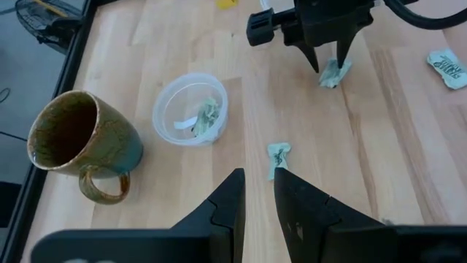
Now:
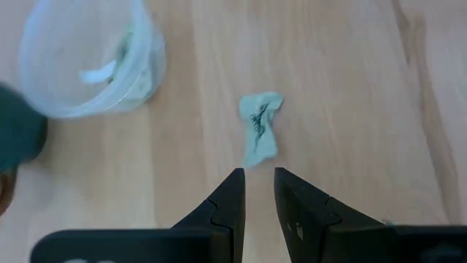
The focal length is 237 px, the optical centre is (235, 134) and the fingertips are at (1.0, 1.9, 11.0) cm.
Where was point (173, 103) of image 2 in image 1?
[228, 145]
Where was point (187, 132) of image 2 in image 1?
[235, 162]
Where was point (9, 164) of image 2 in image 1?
[126, 169]
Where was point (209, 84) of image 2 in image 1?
[251, 136]
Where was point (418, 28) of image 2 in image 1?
[357, 118]
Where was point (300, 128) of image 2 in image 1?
[300, 165]
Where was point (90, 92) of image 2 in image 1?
[177, 134]
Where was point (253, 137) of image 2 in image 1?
[274, 166]
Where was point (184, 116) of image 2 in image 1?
[235, 153]
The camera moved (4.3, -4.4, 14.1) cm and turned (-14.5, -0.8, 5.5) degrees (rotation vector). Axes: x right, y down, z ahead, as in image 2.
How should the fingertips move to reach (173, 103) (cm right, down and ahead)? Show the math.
Match in image 1: (228, 145)
Lens distortion: small
With the camera's turn undone = (228, 145) rotated by (14.5, 0.8, -5.5) degrees = (229, 85)
Disparity in x = 229 − 173 = 56 px
Pixels from centre = 229 − 235 = -6 px
Depth = (focal length × move right − pixels from centre × move ahead) ÷ disparity = (237 × 4.3 − (-6) × 14.1) ÷ 56 = (1019.1 − (-84.6)) ÷ 56 = 1103.7 ÷ 56 = 19.7 cm
Right of the camera = (x − centre x) × depth ÷ focal length = (173 − 235) × 19.7 ÷ 237 = -5.2 cm
Down from the camera = (y − centre y) × depth ÷ focal length = (103 − 134) × 19.7 ÷ 237 = -2.6 cm
From the fingertips = (right, down, depth) − fingertips = (-5.2, -2.6, 19.7) − (1.0, 1.9, 11.0) = (-6.2, -4.5, 8.7) cm
Would the fingertips close on that exact spot? no
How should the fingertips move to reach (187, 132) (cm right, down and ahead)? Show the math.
Match in image 1: (235, 162)
Lens distortion: small
With the camera's turn undone = (235, 162) rotated by (14.5, 0.8, -5.5) degrees = (238, 101)
Disparity in x = 238 − 187 = 51 px
Pixels from centre = 238 − 235 = 3 px
Depth = (focal length × move right − pixels from centre × move ahead) ÷ disparity = (237 × 4.3 − 3 × 14.1) ÷ 51 = (1019.1 − 42.3) ÷ 51 = 976.8 ÷ 51 = 19.2 cm
Right of the camera = (x − centre x) × depth ÷ focal length = (187 − 235) × 19.2 ÷ 237 = -3.9 cm
Down from the camera = (y − centre y) × depth ÷ focal length = (132 − 134) × 19.2 ÷ 237 = -0.2 cm
From the fingertips = (right, down, depth) − fingertips = (-3.9, -0.2, 19.2) − (1.0, 1.9, 11.0) = (-4.9, -2.1, 8.2) cm
Would the fingertips close on that exact spot? no
